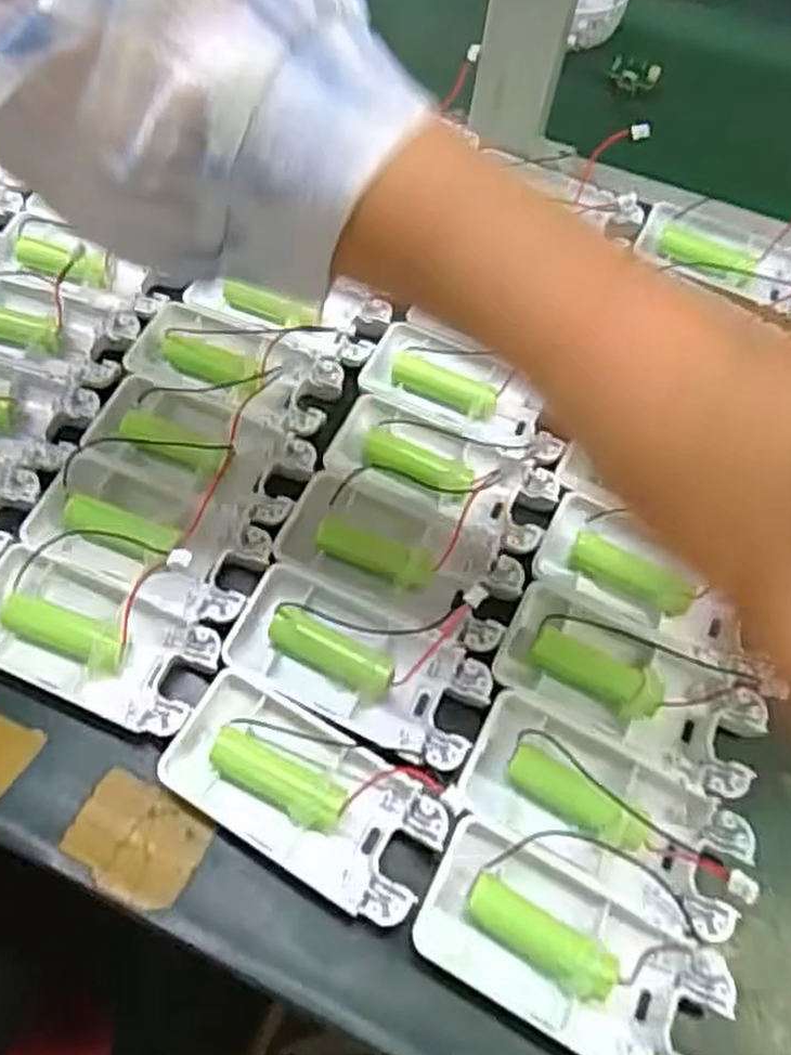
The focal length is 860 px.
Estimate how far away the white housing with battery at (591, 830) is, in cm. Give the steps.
Opposite edges: (479, 734), (756, 898)
Real span ≈ 11.0 cm
Span in the image = √((756 - 479)² + (898 - 734)²) = 322 px
Distance = focal length × real span / span in the image = 860 × 11.0 / 322 = 29.4 cm
